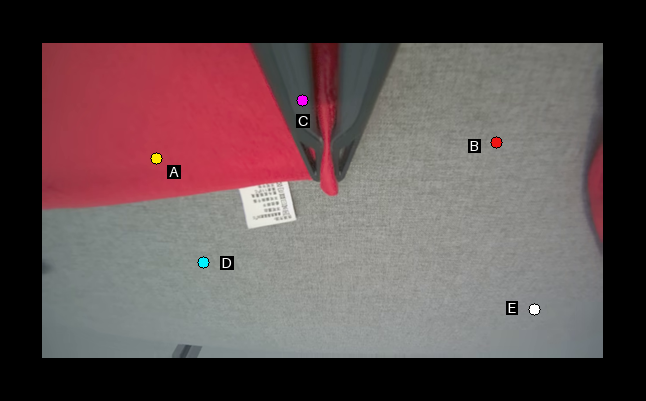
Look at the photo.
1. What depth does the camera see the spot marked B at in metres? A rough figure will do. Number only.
0.10
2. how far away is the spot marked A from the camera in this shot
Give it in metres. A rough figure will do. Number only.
0.10
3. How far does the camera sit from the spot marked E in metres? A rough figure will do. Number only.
0.16
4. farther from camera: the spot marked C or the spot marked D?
spot marked D
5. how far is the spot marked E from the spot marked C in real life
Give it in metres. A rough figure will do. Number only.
0.24
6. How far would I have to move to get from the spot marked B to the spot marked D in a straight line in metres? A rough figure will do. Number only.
0.18
